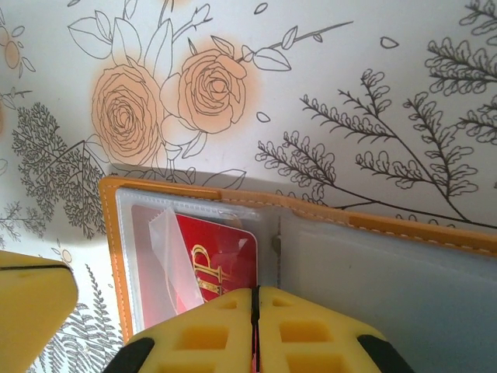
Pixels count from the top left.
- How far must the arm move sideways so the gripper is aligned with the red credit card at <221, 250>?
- left: 1.0 centimeters
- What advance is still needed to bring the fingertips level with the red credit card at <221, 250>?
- about 1.0 centimeters
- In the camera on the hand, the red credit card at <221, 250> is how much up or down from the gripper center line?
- up: 1.2 centimeters
